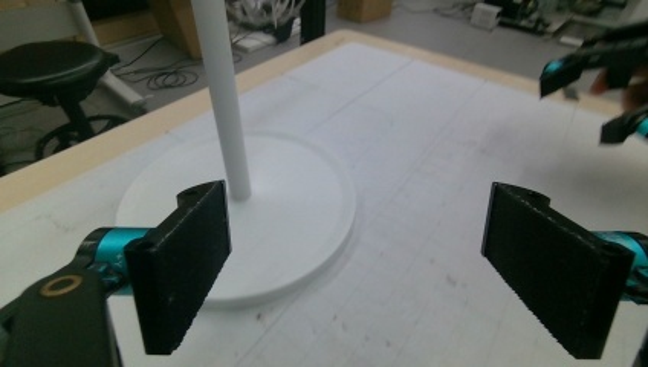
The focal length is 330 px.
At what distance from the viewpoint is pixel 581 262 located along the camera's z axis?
0.066 meters

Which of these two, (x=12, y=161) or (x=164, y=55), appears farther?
(x=164, y=55)

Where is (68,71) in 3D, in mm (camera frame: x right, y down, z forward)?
(-743, -326, 953)

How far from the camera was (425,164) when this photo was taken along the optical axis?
360 mm

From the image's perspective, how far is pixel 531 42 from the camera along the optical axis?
259.3 cm

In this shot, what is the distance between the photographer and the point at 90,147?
38.7cm

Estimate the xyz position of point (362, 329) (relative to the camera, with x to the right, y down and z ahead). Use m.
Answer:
(0.026, 0.099, 0.225)

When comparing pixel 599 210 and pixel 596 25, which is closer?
pixel 599 210

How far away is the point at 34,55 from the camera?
1.009 metres

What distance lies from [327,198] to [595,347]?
0.792 ft

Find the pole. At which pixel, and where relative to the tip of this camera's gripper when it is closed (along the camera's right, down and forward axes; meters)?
(220, 98), offset (-0.081, -0.066, 0.116)

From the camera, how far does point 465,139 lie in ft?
1.307

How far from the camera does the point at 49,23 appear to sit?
148.4 centimetres

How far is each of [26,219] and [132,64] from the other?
6.763 feet

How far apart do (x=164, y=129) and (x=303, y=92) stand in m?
0.189

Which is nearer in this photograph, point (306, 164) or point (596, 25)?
point (306, 164)

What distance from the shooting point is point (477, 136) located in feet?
1.328

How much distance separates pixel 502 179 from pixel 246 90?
34.3 cm
